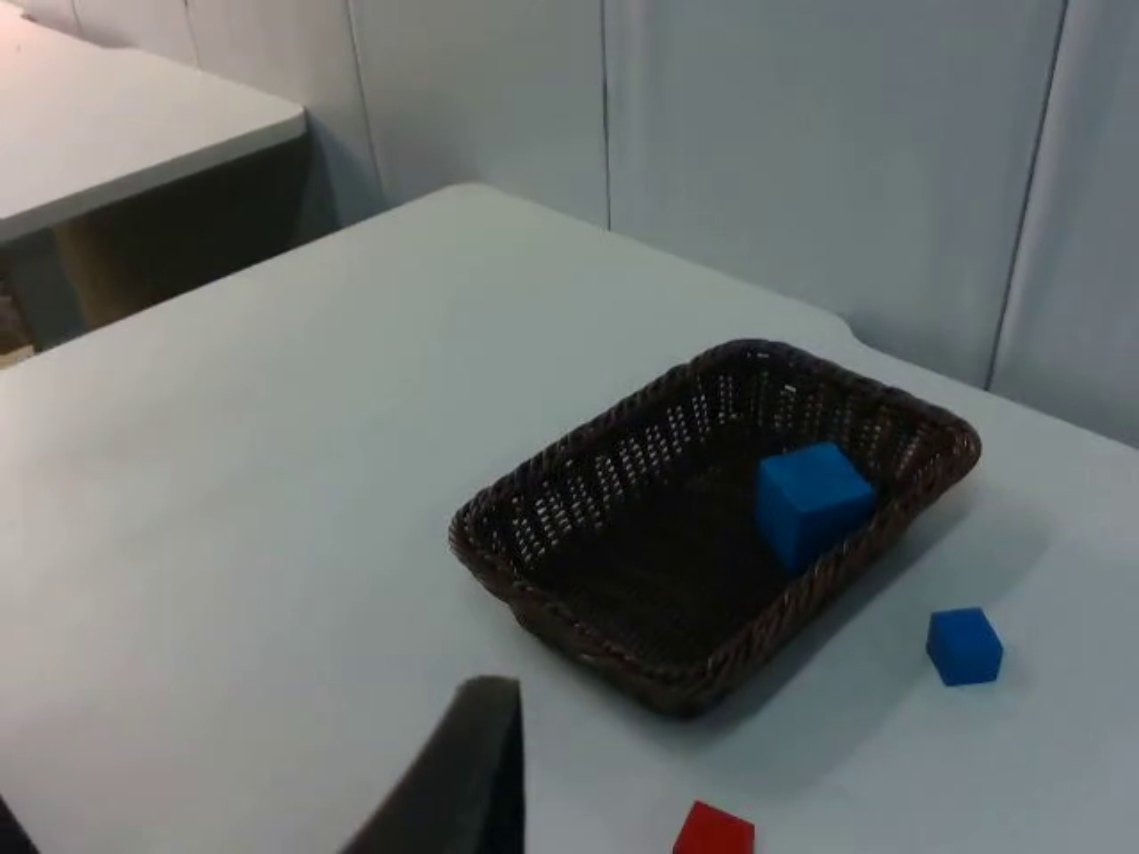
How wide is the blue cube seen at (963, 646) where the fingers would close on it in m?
0.039 metres.
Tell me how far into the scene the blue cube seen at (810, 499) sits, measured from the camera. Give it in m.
0.618 metres.
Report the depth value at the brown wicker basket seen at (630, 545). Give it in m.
0.675 metres.
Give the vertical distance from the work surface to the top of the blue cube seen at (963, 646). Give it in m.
0.030 metres.
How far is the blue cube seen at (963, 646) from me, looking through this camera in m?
0.575 metres.
